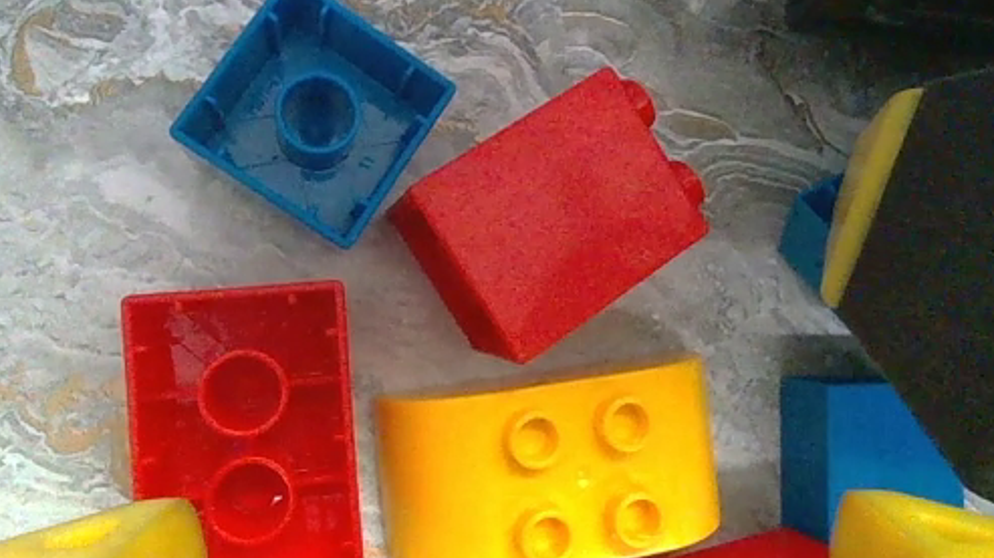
Imagine a barrier running down the right edge of the frame. Which would be nearer to it sideways, the small blue lego at (315, 111) or the yellow lego at (529, 482)?
the yellow lego
If the red lego at (234, 371) stays put and the yellow lego at (529, 482) is nudged so they separate, which way is the yellow lego at (529, 482) nudged, right or left, as the camera sees it?
right
Would swinging the camera left bring the small blue lego at (315, 111) closer to the middle of the image?
yes
A horizontal line sweeps down the photo from the top edge. Which of the yellow lego at (529, 482) or the red lego at (234, 371) does it touch first?
the red lego
